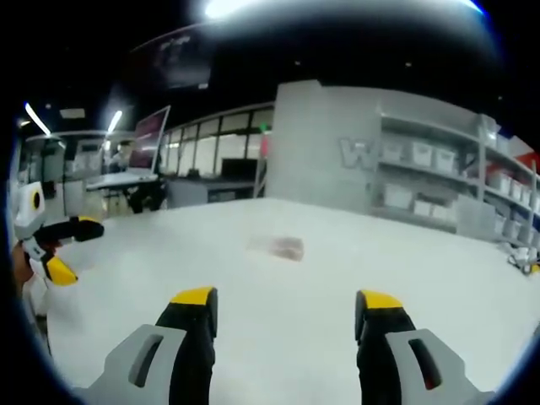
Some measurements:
The bag @ (277,246) or pixel (385,236): which one is nearer the camera?
=> the bag @ (277,246)
How far away from the viewer does the table @ (321,337) sit? Use m.
=> about 0.16 metres
Quick one: the monitor @ (148,135) nearer the lens than pixel (202,151)? True or false?
=> true
what depth is pixel (224,131) at
Use m.
=> about 3.94 metres
Estimate depth: pixel (313,95). Use m.
=> about 2.57 metres
Is pixel (180,247) more in the foreground than pixel (272,99)? True or false?
=> true
I need the actual distance from the monitor @ (148,135) to the table @ (321,337), not the on-screen one. Use m.
=> about 0.77 metres
